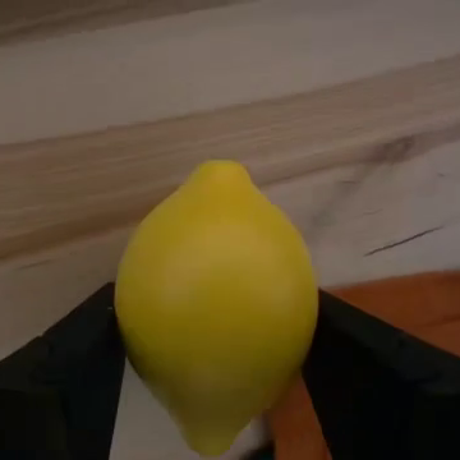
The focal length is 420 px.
Edge to edge, the small yellow lemon-shaped toy located at 215,291 spans 4.5 cm.
The scene depth at the small yellow lemon-shaped toy located at 215,291 is 7.8 cm.
